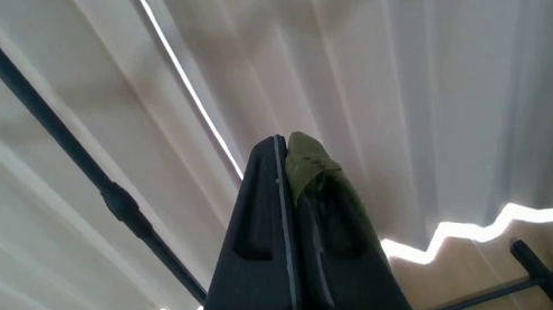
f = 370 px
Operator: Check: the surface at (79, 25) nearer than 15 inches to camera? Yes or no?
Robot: No.
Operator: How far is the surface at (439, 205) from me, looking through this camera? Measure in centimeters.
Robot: The camera is 102.4 centimeters from the surface at (439, 205).
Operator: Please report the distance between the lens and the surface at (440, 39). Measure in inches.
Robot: 27.8 inches or so.
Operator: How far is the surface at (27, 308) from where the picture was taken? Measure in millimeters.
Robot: It's 1073 millimeters away.
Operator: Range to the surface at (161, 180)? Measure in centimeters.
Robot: Its depth is about 80.4 centimeters.
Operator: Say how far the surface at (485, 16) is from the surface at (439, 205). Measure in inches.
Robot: Approximately 20.6 inches.
